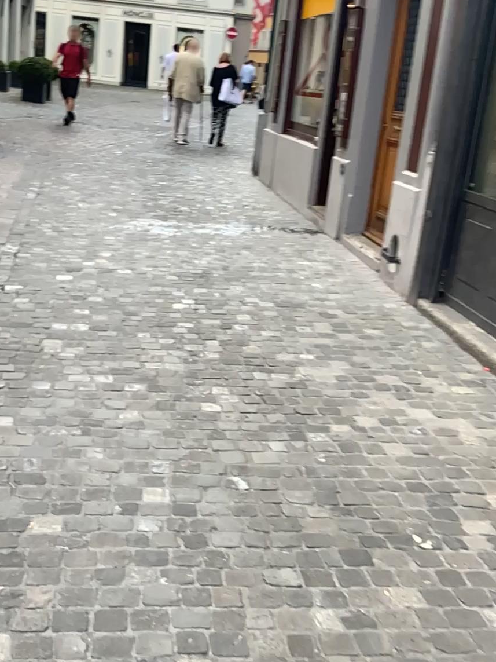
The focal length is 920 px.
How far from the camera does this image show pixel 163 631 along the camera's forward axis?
2.33 meters

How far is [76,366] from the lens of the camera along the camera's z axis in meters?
4.20

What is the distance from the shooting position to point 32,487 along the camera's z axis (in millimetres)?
3024

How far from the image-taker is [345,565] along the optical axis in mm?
2728

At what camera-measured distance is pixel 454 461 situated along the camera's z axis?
3547 mm

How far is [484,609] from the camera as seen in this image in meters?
2.56

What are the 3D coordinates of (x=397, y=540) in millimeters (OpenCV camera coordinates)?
(471, 658, 2913)

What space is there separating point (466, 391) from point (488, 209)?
112 centimetres

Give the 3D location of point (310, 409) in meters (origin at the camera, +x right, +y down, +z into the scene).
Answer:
(0.27, 0.33, 3.93)

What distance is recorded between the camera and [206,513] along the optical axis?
117 inches

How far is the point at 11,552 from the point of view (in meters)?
2.62

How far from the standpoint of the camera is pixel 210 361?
4417 mm

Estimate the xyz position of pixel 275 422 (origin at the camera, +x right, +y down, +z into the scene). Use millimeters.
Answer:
(114, 374, 3765)
